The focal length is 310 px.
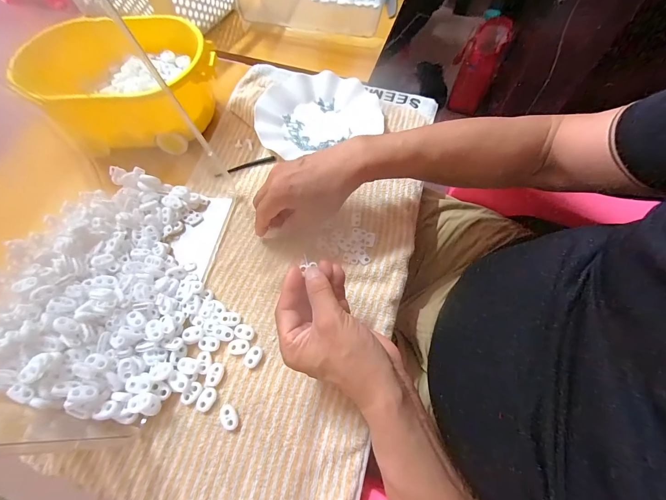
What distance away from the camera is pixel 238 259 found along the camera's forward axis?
37.6 cm

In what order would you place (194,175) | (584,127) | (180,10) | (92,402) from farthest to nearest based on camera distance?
(180,10) > (194,175) > (584,127) > (92,402)

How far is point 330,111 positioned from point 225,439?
0.45 m

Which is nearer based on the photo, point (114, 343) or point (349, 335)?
point (349, 335)

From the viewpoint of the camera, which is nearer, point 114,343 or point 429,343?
point 114,343

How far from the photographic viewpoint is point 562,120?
1.102ft

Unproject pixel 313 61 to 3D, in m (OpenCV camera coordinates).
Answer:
(-0.037, -0.337, 0.557)

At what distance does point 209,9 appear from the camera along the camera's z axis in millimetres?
553

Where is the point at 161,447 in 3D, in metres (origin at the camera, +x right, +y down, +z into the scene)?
(-0.163, 0.188, 0.289)

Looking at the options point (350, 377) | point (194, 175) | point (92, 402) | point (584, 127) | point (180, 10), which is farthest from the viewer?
point (180, 10)

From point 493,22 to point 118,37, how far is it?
1205 millimetres

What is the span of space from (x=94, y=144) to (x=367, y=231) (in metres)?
0.39

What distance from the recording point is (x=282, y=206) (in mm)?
329

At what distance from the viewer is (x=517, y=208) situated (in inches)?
18.60

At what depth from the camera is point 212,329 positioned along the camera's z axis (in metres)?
0.33

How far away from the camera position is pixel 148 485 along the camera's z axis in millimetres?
276

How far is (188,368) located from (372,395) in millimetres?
192

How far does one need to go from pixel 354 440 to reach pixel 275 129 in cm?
41.1

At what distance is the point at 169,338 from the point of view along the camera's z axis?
1.048 feet

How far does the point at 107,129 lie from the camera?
39.1cm

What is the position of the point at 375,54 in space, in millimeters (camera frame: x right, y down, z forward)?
(77, -358, 572)

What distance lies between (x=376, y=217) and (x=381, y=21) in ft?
1.50

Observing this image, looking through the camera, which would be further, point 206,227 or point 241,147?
point 206,227
